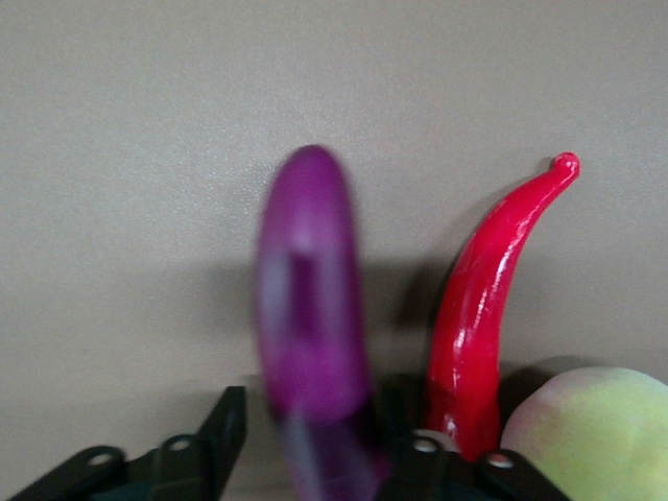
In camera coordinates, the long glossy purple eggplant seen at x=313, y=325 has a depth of 12.9cm.
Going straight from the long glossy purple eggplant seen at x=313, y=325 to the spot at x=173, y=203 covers 8.4cm.
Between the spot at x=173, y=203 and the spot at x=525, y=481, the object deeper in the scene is the spot at x=173, y=203.
